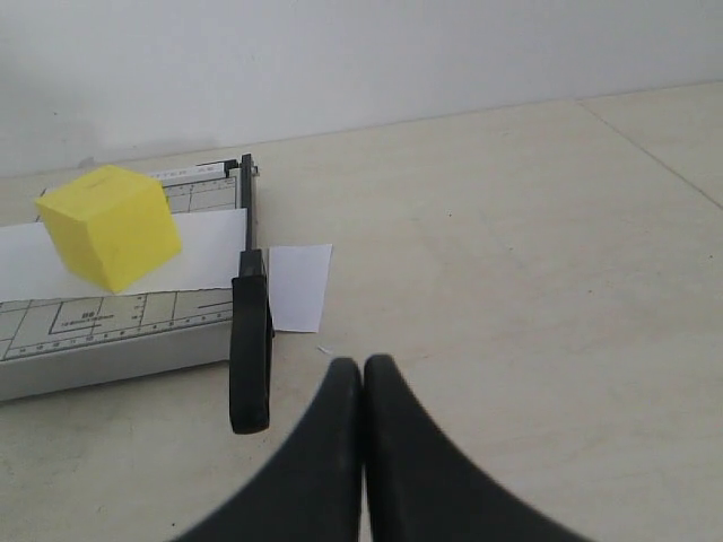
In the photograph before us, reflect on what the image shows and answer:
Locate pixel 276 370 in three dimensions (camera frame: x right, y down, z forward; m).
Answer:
(-0.056, 0.083, 0.372)

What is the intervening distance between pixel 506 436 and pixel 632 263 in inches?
7.74

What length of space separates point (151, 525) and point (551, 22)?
24.91 inches

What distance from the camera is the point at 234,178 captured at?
52.3cm

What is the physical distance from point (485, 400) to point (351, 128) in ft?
1.42

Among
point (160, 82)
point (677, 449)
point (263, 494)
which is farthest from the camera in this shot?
point (160, 82)

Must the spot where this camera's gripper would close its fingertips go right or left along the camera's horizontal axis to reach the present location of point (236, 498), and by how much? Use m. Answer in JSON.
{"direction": "left", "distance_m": 0.017}

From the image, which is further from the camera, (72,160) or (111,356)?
(72,160)

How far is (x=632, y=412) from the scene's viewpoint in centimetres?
32.3

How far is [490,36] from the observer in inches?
25.53

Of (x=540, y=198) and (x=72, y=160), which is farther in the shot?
(x=72, y=160)

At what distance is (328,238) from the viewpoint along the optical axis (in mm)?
498

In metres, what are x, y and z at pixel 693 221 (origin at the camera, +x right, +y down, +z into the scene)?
(0.281, -0.021, 0.474)

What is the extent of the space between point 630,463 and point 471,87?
0.49m

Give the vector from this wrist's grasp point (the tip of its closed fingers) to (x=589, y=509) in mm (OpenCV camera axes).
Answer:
(112, 97, 159)

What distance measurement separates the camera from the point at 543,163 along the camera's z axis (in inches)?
22.98

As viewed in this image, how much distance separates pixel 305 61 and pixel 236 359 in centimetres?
44.0

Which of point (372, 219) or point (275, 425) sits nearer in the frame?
point (275, 425)

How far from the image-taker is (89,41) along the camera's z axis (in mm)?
589

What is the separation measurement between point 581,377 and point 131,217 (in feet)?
1.03

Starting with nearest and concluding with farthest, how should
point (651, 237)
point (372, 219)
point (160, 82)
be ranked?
point (651, 237) → point (372, 219) → point (160, 82)

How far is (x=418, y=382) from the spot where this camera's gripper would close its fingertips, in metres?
0.24

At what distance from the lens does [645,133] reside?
62.1cm

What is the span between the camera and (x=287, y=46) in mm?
621

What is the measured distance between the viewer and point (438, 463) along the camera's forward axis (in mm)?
76

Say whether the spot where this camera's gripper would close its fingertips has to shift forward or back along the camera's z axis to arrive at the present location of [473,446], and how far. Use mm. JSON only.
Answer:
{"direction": "forward", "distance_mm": 193}

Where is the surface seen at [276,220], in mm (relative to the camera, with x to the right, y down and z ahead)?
(-80, -25, 530)
